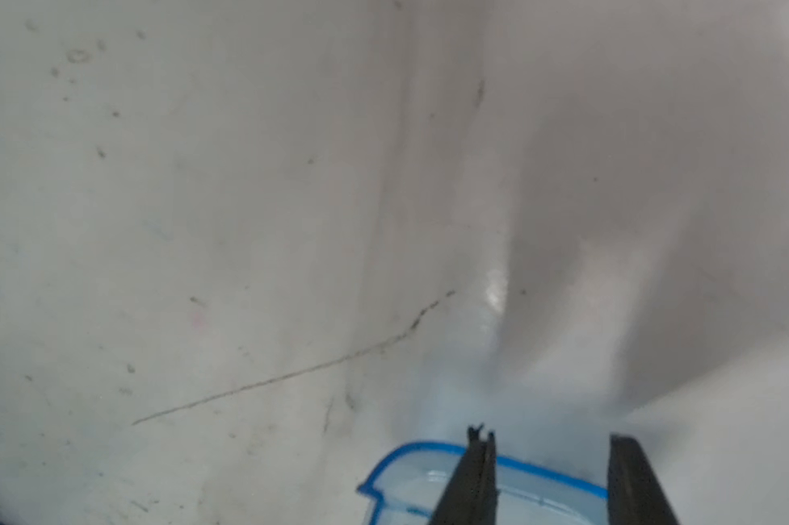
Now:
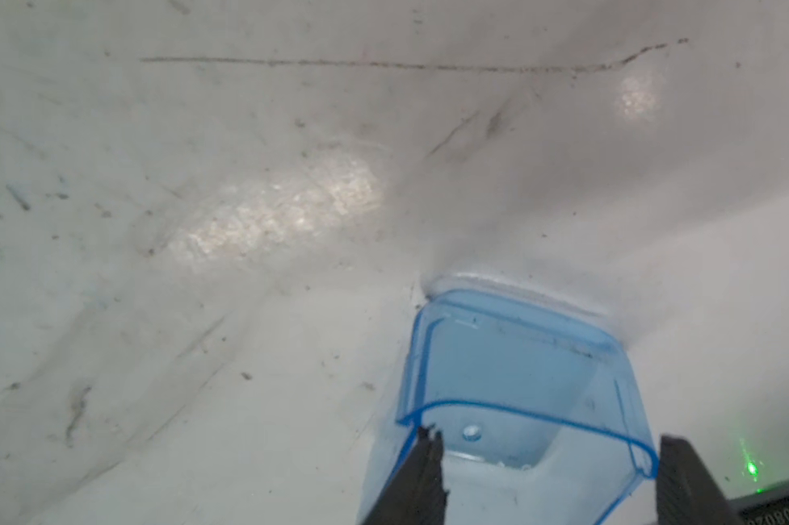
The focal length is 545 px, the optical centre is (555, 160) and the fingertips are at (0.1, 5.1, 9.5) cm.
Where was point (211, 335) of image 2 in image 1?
out of view
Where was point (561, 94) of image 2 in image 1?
[382, 367]
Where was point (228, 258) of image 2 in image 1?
[259, 521]
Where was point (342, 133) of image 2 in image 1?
[260, 435]
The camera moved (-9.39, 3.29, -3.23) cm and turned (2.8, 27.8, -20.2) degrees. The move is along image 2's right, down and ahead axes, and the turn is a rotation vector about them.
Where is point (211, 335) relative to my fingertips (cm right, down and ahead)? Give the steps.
In image 1: out of view, so can't triangulate
Depth by eye ≈ 12.1 cm
Right of the camera ≈ -7.6 cm
Down from the camera ≈ 3.6 cm
From the fingertips = (right, down, depth) - fingertips = (-7.6, 3.6, 12.1) - (0.1, 5.1, 9.5) = (-7.7, -1.5, 2.6) cm
Would closing now pinch that exact spot? no
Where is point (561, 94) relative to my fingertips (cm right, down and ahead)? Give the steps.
In image 1: (382, 367)
Lens distortion: small
With the camera's turn undone = (382, 367) rotated by (-2.8, -27.8, 20.2) degrees = (-112, 325)
Disparity in x = -112 - 561 = -673 px
Pixels from centre = -112 - 555 = -667 px
Depth = (focal length * move right - pixels from centre * move ahead) / disparity = (545 * (-9.39) - (-667) * (-3.23)) / (-673) = (-5117.55 - 2154.41) / (-673) = -7271.96 / (-673) = 10.8 cm
Right of the camera = (x - centre x) * depth / focal length = (561 - 555) * 10.8 / 545 = 0.1 cm
Down from the camera = (y - centre y) * depth / focal length = (94 - 160) * 10.8 / 545 = -1.3 cm
From the fingertips = (right, down, depth) - fingertips = (0.1, -1.3, 10.8) - (0.1, 5.1, 9.5) = (0.0, -6.4, 1.3) cm
Would closing now pinch that exact spot? no
